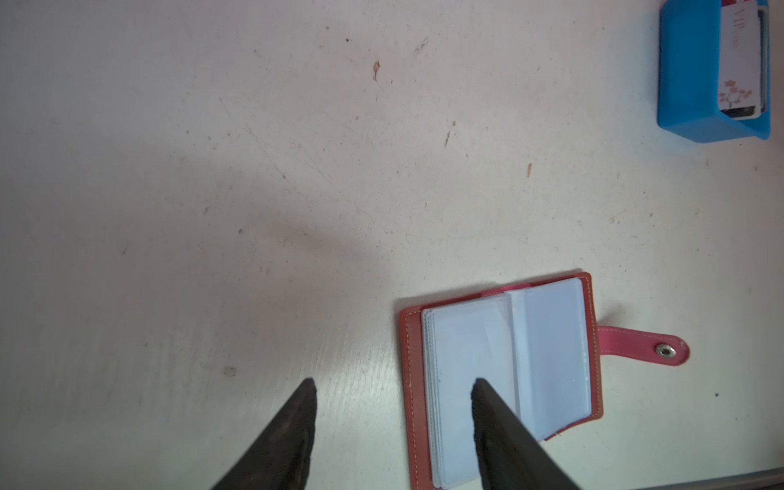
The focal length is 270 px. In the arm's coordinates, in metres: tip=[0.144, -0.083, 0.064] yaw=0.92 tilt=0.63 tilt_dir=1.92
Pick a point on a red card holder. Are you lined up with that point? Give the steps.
Red card holder: pixel (643, 346)
Going straight down, the gripper lands at: (352, 347)
Offset right in the image ≈ 0.206 m
Offset up in the image ≈ -0.014 m
Image right, in the arm's axes = (cos(yaw), sin(yaw)) = (cos(0.92), sin(0.92)) = (0.606, 0.796)
Image up, in the arm's axes = (-sin(yaw), cos(yaw)) = (-0.796, 0.606)
Move = offset right * image right + offset up * image up = 0.206 * (0.606, 0.796) + (-0.014) * (-0.796, 0.606) = (0.136, 0.155) m
Goal = tip + move = (0.144, -0.083) + (0.136, 0.155) = (0.280, 0.072) m
Length of the move = sqrt(0.136^2 + 0.155^2) = 0.206 m
Lined up (within 0.02 m)? 0.206 >= 0.02, so no
